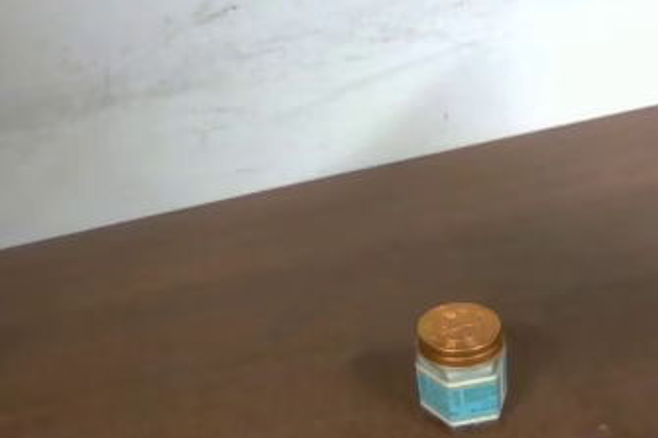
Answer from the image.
Hey, how wide's the small jar at pixel <462, 387>? Use cm.
=> 4.1 centimetres
Let me know the depth of the small jar at pixel <462, 387>. Use cm.
=> 30.2 centimetres
Please, the length of the small jar at pixel <462, 387>? Use cm.
=> 6.0 centimetres
